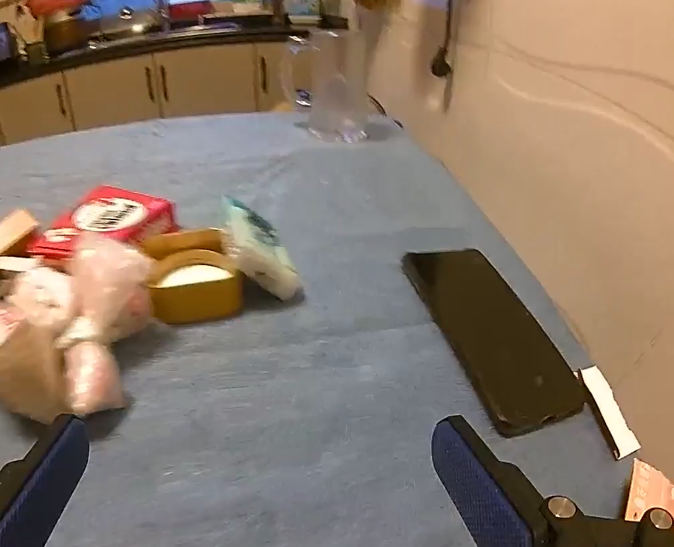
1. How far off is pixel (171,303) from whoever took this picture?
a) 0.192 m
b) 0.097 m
a
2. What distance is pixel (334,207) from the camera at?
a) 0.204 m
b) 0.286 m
b
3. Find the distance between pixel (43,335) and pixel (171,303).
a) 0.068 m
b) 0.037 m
a
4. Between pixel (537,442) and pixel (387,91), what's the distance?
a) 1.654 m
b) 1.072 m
b
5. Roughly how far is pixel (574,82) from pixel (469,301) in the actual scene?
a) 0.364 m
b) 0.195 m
a
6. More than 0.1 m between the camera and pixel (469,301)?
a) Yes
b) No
a
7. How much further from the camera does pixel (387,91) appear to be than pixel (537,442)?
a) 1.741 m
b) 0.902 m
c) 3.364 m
b
